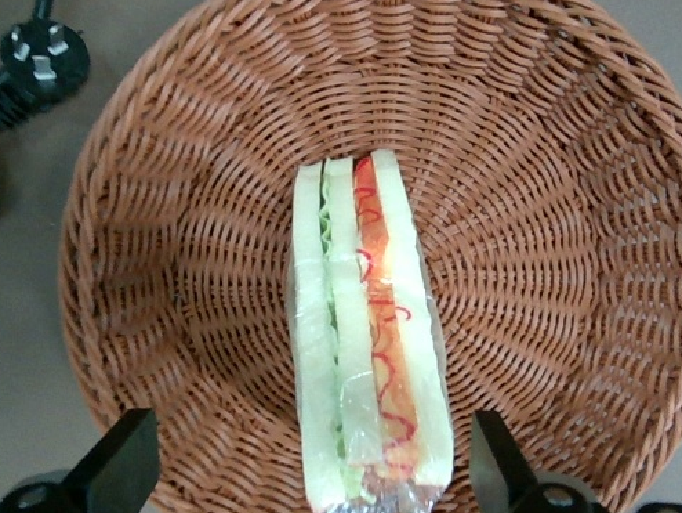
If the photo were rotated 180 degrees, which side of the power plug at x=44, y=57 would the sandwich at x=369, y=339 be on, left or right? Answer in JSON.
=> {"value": "left"}
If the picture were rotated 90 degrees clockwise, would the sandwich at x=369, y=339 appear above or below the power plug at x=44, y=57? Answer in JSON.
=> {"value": "below"}
